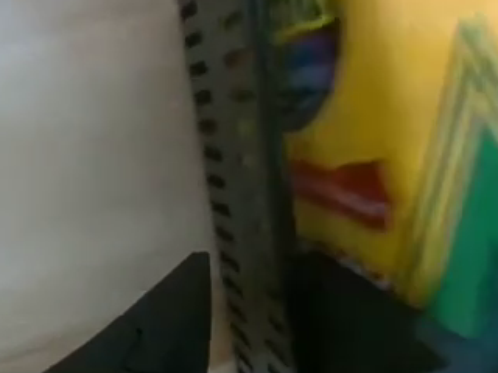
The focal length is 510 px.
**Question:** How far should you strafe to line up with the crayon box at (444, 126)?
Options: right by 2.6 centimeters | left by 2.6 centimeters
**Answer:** right by 2.6 centimeters

